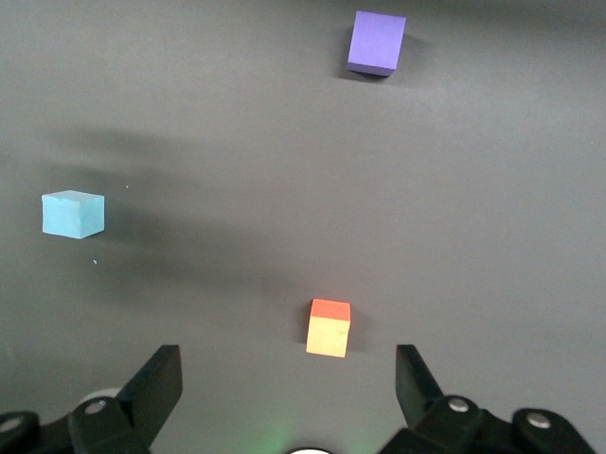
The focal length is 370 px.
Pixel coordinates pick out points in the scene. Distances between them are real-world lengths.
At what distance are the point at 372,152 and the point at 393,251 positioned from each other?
0.16m

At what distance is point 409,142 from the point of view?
21.03 inches

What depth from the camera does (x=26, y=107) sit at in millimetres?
572

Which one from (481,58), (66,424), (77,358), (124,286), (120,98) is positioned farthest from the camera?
(77,358)

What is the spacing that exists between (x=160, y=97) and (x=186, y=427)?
0.59m

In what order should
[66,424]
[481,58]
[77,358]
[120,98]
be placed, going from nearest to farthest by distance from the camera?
[66,424]
[481,58]
[120,98]
[77,358]

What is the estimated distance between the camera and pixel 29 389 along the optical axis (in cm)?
70.0

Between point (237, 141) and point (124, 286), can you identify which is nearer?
point (237, 141)

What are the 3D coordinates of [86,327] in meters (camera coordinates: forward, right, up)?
(0.658, -0.396, -0.180)

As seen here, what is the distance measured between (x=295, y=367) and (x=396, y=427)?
0.693 feet

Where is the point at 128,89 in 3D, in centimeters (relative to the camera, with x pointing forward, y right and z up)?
(55.1, -26.9, 21.1)

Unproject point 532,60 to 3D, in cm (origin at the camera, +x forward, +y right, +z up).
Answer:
(49.5, 31.0, 23.0)

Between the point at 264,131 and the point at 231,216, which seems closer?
the point at 264,131

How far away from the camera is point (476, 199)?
0.55 m

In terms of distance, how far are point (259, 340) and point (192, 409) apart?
201 millimetres

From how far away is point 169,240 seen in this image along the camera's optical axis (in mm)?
604

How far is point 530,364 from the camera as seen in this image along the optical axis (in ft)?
1.96

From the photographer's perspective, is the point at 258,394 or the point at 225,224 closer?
the point at 225,224

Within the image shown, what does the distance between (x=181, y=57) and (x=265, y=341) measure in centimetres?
47.2

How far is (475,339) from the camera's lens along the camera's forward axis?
0.60 metres

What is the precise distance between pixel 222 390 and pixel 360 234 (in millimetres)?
382

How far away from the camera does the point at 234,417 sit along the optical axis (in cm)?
67.5

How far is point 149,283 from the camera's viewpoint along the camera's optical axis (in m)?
0.63
